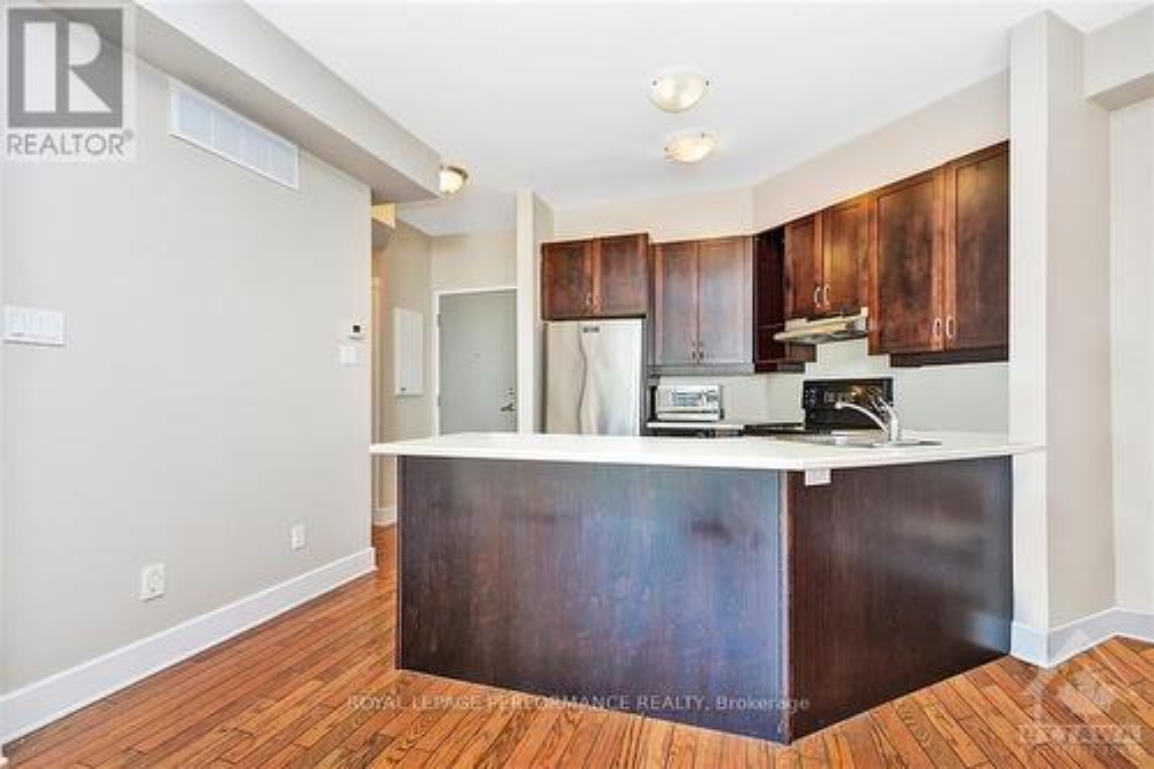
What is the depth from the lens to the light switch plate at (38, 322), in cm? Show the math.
Edge pixels: (2, 323), (66, 328)
Actual span across the view ≈ 20.4 cm
Span in pixels = √((66 - 2)² + (328 - 323)²) = 64 px
Focal length ≈ 590 px
Depth = focal length × actual span / span in pixels = 590 × 20.4 / 64 = 188.1 cm
